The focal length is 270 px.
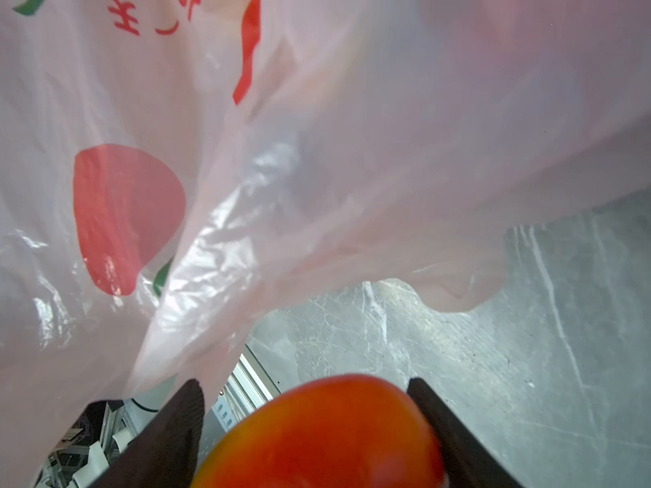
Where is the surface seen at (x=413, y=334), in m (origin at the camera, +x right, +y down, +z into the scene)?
(0.062, 0.060, 0.202)

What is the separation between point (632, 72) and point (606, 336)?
11.5 cm

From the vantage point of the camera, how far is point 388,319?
0.690ft

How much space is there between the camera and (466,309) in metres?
0.18

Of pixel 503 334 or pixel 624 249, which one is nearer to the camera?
pixel 624 249

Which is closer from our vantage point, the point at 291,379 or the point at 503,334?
the point at 503,334

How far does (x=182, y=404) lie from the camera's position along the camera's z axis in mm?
78

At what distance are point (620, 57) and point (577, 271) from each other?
9.1cm

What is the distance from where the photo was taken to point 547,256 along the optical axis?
15.2 cm

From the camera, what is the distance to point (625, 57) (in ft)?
0.40

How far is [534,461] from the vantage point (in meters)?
0.18

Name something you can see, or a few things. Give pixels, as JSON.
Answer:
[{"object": "orange-red fruit", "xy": [321, 435]}]

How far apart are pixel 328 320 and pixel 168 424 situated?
17.7 cm

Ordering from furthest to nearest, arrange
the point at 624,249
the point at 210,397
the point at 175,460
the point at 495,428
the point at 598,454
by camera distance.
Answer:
the point at 210,397
the point at 495,428
the point at 598,454
the point at 624,249
the point at 175,460

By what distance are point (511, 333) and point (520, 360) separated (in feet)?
0.05

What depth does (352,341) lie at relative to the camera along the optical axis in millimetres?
232

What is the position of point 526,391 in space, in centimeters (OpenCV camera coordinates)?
(11.8, 8.2, 17.1)

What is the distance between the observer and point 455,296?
181mm
